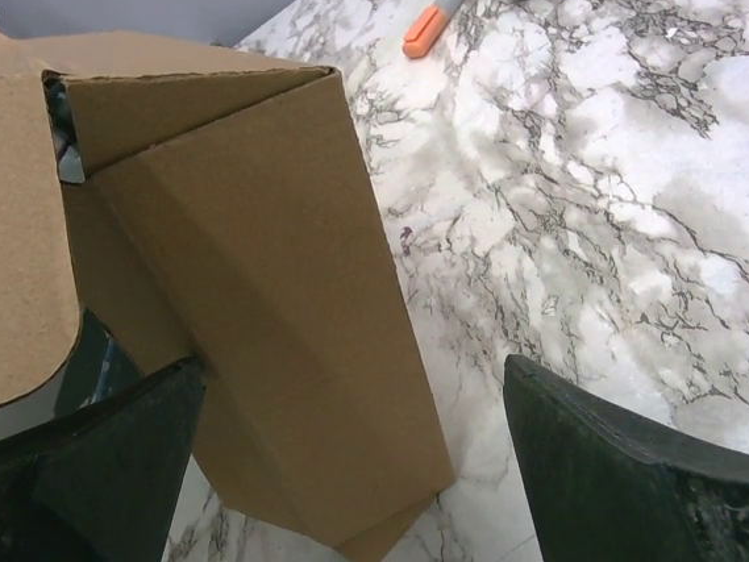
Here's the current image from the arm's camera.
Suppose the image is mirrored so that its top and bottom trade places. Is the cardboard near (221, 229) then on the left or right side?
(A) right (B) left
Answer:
B
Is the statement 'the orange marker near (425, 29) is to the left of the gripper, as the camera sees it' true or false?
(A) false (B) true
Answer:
A
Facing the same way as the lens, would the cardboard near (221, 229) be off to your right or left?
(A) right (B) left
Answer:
B
